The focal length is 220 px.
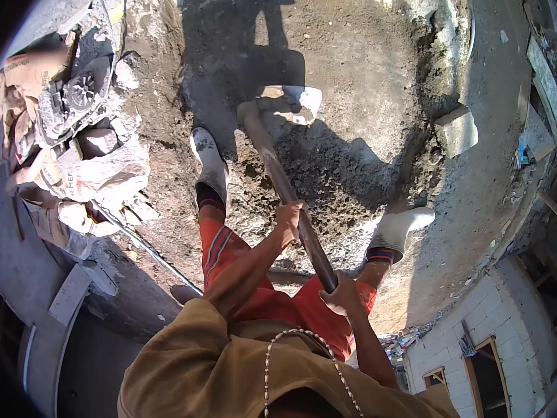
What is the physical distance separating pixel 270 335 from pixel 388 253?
0.55 m

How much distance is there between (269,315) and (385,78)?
2.987ft

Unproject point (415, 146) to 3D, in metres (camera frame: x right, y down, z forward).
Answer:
(0.573, -0.267, 0.748)

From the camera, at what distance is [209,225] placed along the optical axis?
630mm

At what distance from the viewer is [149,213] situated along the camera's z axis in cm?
84.9

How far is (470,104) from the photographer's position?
0.64 metres

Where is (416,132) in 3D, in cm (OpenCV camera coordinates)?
(57.4, -32.6, 72.5)

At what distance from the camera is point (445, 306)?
1.84 meters

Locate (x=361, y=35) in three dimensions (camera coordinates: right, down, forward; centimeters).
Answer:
(28.3, -63.7, 55.1)

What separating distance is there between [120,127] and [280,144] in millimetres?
664

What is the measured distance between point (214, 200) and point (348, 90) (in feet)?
2.08

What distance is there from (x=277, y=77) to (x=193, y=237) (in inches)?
30.17

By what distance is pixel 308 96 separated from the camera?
58.9 cm

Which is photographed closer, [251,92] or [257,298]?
[257,298]

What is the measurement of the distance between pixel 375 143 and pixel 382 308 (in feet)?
5.44

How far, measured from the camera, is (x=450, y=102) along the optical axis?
578mm

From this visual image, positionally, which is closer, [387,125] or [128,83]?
[128,83]

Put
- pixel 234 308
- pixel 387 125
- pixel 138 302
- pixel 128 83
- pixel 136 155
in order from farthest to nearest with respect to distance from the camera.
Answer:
pixel 138 302, pixel 387 125, pixel 136 155, pixel 128 83, pixel 234 308

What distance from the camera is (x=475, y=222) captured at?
1.10 metres

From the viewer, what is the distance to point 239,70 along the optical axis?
66.6 centimetres

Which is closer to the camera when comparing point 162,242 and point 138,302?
point 162,242

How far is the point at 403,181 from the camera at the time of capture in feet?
2.78

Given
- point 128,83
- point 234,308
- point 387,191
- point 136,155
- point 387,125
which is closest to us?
point 234,308
